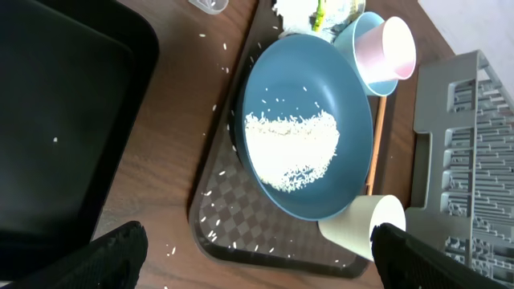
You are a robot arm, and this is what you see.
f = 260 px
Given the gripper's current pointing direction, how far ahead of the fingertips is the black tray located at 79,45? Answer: ~14.2 cm.
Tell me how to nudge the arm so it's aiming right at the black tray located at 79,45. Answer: Left by 13.8 cm / up by 5.4 cm.
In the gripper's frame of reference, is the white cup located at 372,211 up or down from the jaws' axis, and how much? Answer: Down by 11.6 cm.
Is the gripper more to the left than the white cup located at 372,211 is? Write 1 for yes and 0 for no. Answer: 1
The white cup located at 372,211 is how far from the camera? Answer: ~28.1 cm.
